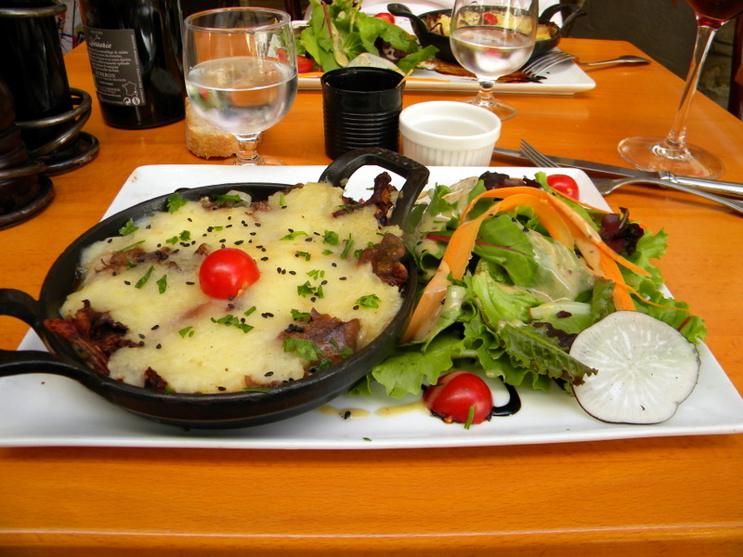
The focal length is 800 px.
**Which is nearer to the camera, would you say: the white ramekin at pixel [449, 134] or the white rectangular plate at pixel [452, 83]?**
The white ramekin.

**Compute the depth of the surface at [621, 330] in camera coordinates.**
15.8 inches.

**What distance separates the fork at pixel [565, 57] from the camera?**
29.1 inches.

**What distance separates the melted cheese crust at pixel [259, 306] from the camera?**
15.5 inches.

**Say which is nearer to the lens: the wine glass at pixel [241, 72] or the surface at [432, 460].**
The surface at [432, 460].

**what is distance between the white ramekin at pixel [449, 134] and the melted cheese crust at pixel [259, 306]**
10.5 inches.

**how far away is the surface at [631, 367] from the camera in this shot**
15.6 inches.

